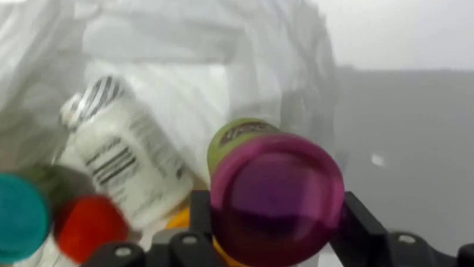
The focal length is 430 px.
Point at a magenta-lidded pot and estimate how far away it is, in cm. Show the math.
Pixel: (278, 204)
Edge pixels: (209, 197), (344, 189)
Span in pixels = √((344 − 209)² + (197 − 189)²) = 135 px
True span ≈ 4.8 cm
Depth = focal length × true span / span in pixels = 430 × 4.8 / 135 = 15.3 cm
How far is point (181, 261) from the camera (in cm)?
11.5
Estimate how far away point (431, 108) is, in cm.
27.1
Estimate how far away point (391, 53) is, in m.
0.266
